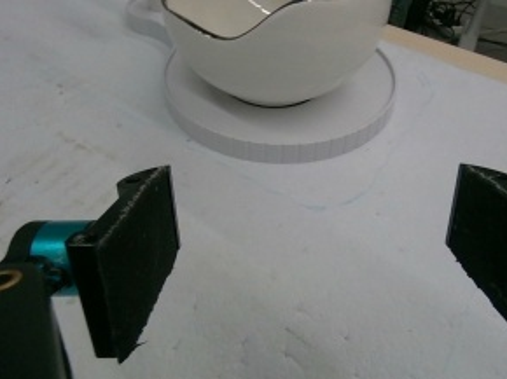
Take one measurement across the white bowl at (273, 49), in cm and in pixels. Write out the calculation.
True span ≈ 11.2 cm
Opposite edges: (179, 53), (373, 53)
Span in pixels = 373 - 179 = 194 px
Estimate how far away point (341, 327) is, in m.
0.169
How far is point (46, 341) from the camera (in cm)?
5.3
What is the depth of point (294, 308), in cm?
17.4
